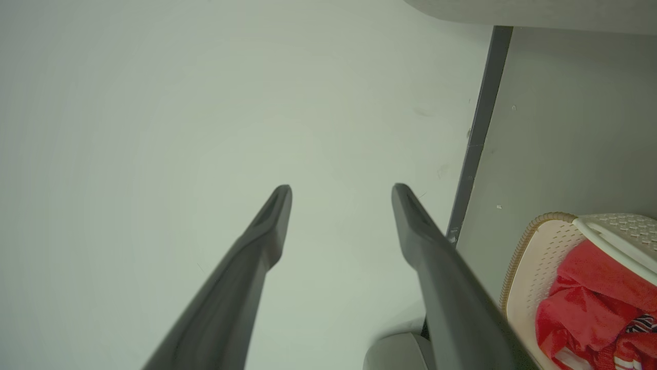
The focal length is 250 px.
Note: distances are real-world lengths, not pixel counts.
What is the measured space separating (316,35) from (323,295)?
0.798 m

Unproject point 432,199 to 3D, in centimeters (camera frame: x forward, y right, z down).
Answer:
(72.8, 29.3, 4.2)

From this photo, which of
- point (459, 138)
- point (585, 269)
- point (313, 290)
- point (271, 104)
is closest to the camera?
point (585, 269)

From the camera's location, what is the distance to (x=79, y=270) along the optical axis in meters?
0.639

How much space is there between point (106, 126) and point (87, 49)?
13.5cm

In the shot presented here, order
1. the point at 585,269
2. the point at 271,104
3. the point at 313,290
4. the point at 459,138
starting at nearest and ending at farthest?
the point at 585,269
the point at 271,104
the point at 459,138
the point at 313,290

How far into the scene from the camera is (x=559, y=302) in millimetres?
400

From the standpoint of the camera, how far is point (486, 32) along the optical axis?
497 millimetres

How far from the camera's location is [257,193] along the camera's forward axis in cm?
62.2

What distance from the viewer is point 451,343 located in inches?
2.30

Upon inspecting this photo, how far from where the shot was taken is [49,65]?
15.64 inches

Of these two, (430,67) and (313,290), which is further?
(313,290)

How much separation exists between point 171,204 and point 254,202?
0.188 metres

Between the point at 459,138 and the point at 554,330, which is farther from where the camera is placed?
the point at 459,138

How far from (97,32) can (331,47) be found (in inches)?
15.03

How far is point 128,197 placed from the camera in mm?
559

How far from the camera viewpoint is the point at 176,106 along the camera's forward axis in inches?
18.77

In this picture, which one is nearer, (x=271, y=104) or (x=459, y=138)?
(x=271, y=104)

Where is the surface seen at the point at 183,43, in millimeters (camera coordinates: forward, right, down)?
(421, -245, -237)

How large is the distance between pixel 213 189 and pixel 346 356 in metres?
1.094

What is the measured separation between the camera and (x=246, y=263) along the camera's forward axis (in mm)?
74

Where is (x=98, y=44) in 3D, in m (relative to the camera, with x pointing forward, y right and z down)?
(0.396, -0.374, -0.226)

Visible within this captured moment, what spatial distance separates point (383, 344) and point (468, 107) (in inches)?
39.50
